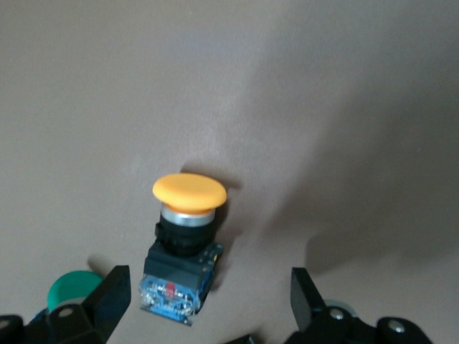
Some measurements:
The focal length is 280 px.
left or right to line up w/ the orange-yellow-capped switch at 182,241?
left
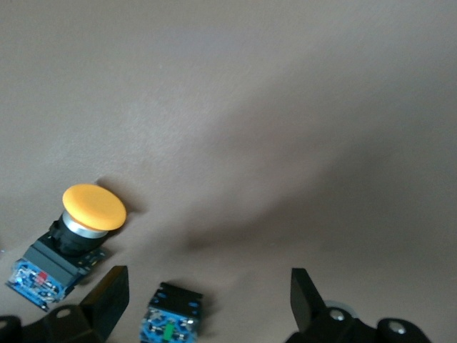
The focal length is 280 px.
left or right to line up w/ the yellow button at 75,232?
left
